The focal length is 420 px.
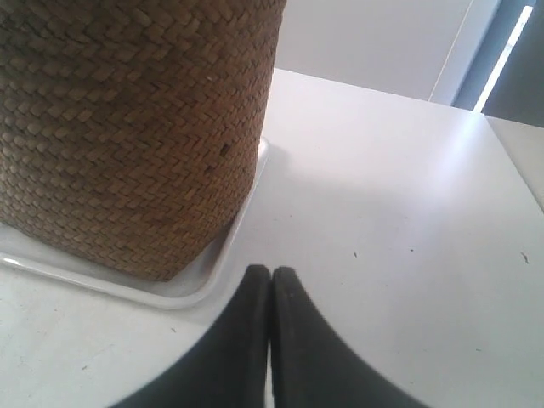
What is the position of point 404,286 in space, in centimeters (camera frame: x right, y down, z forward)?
(11.0, 8.3, 34.8)

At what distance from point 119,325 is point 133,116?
146mm

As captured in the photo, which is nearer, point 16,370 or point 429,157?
point 16,370

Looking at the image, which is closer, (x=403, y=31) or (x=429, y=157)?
(x=429, y=157)

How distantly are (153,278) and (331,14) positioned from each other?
36.21 inches

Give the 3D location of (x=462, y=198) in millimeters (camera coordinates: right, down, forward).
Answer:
(215, 14, 472)

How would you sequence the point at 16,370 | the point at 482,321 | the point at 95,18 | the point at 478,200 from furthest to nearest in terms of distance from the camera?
the point at 478,200
the point at 482,321
the point at 16,370
the point at 95,18

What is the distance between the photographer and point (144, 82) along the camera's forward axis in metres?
0.204

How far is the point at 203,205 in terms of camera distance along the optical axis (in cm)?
28.8

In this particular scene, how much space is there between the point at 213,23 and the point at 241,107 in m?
0.066

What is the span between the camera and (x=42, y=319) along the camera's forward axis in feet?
0.893

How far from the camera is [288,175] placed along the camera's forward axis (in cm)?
45.4

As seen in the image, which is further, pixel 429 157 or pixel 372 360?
pixel 429 157

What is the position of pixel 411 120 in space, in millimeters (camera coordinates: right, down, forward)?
(208, -98, 623)

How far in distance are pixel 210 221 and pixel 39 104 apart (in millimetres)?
141

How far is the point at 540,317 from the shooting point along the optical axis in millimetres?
345

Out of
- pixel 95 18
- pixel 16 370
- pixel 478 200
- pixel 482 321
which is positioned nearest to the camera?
pixel 95 18

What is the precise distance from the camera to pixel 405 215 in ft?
1.405

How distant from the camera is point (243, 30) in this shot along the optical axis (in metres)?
0.222

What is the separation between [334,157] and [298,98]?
16.1 cm

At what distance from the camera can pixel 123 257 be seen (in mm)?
284

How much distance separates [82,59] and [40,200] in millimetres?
109

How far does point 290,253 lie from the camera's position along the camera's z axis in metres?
0.357
